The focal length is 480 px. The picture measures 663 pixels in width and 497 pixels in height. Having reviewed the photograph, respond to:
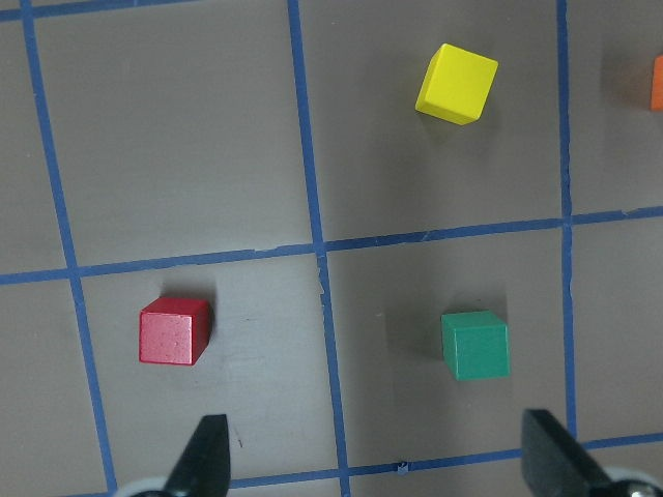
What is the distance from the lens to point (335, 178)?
0.455 m

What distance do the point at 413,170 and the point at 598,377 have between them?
0.285 metres

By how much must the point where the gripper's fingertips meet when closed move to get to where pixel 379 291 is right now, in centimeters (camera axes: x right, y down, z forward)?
(3.2, -1.7, 31.2)

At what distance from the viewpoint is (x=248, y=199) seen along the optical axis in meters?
0.456

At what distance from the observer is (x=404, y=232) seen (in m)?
0.464

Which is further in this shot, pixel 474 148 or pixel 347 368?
pixel 347 368

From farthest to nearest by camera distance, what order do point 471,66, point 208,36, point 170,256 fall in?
point 170,256 > point 208,36 > point 471,66

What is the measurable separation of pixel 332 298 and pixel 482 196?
0.175 metres

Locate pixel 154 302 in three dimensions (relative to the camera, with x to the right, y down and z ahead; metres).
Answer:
(-0.168, 0.049, 0.449)

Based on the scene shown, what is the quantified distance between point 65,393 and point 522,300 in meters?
0.465

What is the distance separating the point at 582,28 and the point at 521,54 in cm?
6.0

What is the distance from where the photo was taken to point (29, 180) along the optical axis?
1.471ft

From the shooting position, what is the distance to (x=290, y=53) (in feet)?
1.435

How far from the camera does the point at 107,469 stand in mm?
494

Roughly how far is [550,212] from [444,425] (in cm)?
23.8

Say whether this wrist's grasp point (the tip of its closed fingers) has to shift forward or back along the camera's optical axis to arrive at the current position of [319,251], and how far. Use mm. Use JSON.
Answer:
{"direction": "forward", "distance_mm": 305}

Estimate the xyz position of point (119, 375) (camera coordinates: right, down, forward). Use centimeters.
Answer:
(-21.4, 12.5, 47.9)

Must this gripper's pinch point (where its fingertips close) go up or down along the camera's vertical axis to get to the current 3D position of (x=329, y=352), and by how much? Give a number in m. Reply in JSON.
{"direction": "down", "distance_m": 0.045}

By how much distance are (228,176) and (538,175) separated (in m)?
0.294

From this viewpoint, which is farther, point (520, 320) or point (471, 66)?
point (520, 320)

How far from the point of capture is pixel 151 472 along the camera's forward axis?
1.626ft

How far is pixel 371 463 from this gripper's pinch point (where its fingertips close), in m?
0.377

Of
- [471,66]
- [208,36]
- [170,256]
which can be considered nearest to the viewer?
[471,66]

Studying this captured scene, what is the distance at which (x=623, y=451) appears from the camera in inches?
19.80

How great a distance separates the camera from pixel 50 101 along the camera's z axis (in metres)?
0.439

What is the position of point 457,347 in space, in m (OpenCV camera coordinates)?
(0.110, 0.087, 0.431)
